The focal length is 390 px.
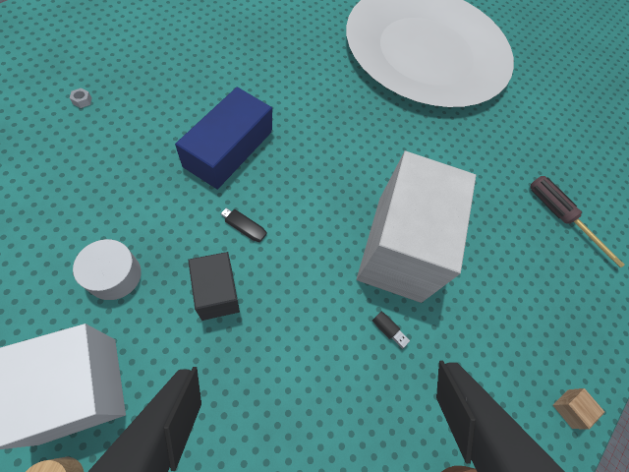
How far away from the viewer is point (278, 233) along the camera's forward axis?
1.154 ft

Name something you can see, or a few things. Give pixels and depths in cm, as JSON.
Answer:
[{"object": "cube", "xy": [58, 385], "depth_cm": 23.0}, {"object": "block", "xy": [213, 286], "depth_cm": 28.6}, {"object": "plug", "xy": [390, 329], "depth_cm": 31.3}, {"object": "cylinder", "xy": [107, 269], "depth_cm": 29.4}]

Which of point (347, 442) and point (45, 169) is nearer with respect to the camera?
point (347, 442)

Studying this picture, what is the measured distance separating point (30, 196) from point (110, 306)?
0.129 metres

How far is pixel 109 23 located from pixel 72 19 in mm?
40

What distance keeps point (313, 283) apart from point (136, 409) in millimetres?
163

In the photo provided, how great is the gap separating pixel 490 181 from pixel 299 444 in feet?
1.027

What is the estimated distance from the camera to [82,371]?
235 mm

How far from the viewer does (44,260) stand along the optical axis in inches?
12.48

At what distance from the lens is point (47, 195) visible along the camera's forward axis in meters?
0.341

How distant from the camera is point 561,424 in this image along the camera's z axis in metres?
0.309

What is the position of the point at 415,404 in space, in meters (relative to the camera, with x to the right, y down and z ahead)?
(0.079, 0.132, 0.303)

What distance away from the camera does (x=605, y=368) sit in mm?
334

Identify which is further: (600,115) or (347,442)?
(600,115)

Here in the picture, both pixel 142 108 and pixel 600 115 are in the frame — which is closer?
pixel 142 108

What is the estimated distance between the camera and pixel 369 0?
488 mm

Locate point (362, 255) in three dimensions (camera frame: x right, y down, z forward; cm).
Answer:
(4.3, 1.7, 35.2)

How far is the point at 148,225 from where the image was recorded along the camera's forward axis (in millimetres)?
340
